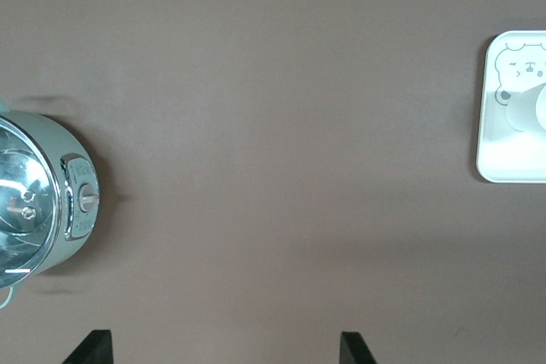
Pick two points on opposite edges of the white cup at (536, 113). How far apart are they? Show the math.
Real span ≈ 6.3 cm
Endpoints: (536, 86), (536, 133)
Span in the image = 133 - 86 = 47 px
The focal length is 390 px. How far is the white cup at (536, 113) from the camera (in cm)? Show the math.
Depth = focal length × real span / span in the image = 390 × 6.3 / 47 = 52.3 cm
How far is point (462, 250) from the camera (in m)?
0.62
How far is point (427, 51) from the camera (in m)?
0.58
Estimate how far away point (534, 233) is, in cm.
60.7
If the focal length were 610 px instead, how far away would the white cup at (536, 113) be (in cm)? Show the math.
Depth = focal length × real span / span in the image = 610 × 6.3 / 47 = 81.8 cm
